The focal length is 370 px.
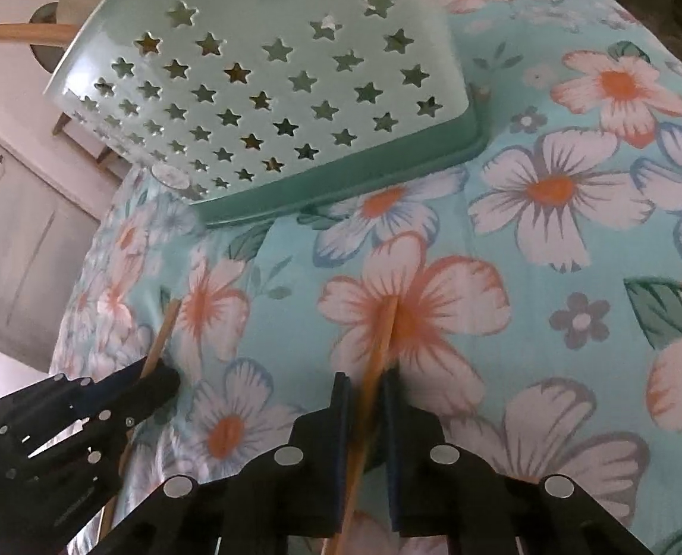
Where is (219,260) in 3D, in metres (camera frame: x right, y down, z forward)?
(-0.066, -0.010, 0.192)

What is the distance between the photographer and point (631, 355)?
0.077 metres

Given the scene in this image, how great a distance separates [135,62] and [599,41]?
22.1 cm

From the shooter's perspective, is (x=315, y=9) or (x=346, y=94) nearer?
(x=315, y=9)

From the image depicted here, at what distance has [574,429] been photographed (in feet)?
0.254

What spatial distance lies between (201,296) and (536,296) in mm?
157

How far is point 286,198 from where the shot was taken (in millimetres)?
181

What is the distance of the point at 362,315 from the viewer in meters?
0.133

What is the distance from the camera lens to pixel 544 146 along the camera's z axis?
0.405 feet

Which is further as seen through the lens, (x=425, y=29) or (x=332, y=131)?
(x=332, y=131)

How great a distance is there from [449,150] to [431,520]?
13.8cm

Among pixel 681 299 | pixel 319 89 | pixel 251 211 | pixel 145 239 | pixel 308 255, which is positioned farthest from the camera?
pixel 145 239

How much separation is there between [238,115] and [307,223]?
0.061 metres

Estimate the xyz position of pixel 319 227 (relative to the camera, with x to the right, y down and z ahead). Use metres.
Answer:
(-0.010, -0.023, 0.168)

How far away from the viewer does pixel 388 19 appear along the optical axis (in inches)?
3.88

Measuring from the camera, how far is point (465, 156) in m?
0.144

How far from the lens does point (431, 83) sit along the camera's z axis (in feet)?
0.402
